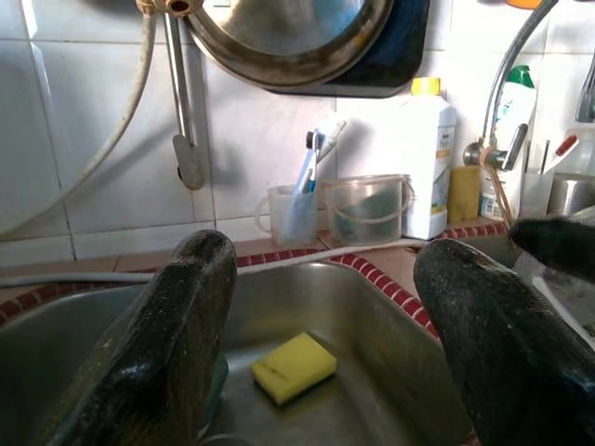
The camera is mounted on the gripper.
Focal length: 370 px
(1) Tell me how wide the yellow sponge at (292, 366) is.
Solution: 9.5 centimetres
